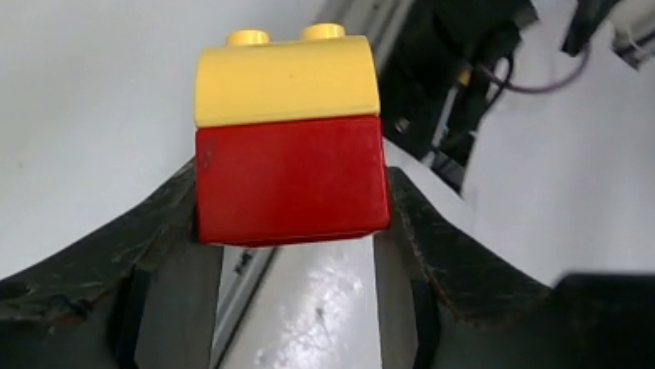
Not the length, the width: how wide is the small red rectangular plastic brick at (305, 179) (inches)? 0.8
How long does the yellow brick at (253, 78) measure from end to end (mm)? 31
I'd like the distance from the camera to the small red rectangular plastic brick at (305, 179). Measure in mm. 111
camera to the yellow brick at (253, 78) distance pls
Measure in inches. 4.5
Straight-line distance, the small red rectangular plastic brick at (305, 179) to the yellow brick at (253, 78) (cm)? 2.0
